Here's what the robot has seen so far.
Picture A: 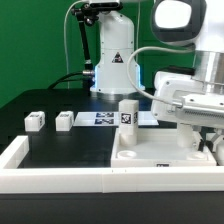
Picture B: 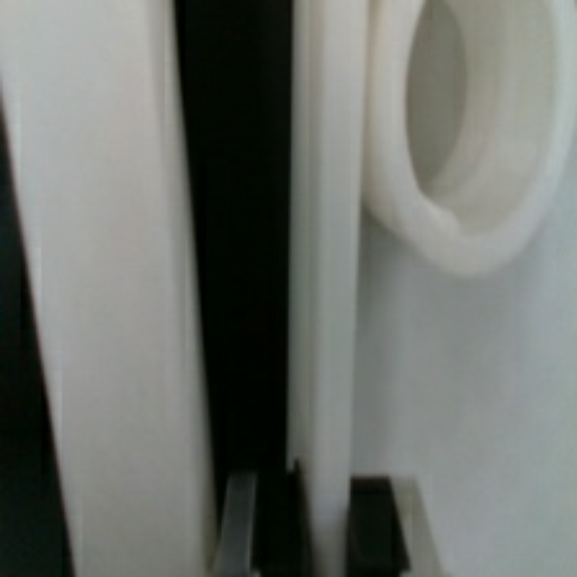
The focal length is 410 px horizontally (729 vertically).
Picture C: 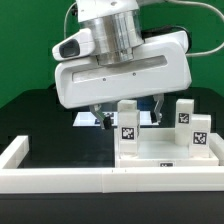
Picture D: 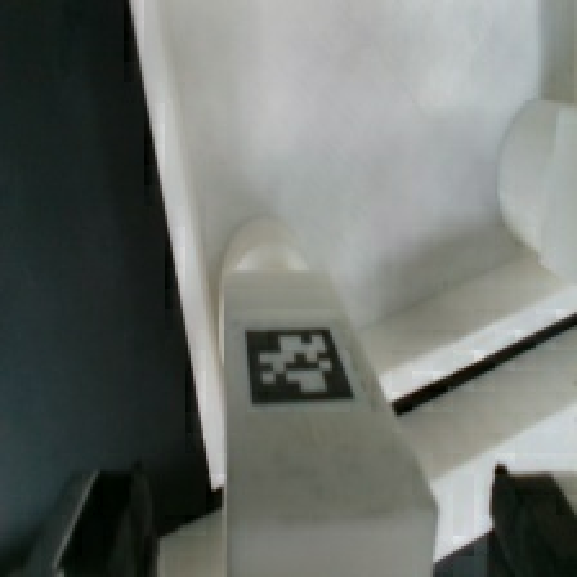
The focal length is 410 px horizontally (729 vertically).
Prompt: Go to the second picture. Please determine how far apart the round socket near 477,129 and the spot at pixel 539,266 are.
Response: about 2.3 cm

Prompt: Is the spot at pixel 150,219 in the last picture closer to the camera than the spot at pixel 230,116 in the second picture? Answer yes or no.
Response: no

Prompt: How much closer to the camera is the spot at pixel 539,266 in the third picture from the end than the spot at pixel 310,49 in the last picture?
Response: 6.4 cm

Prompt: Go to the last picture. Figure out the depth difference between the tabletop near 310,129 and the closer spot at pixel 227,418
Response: about 7.9 cm

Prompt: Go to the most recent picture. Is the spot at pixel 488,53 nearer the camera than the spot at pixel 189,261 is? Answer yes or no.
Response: no

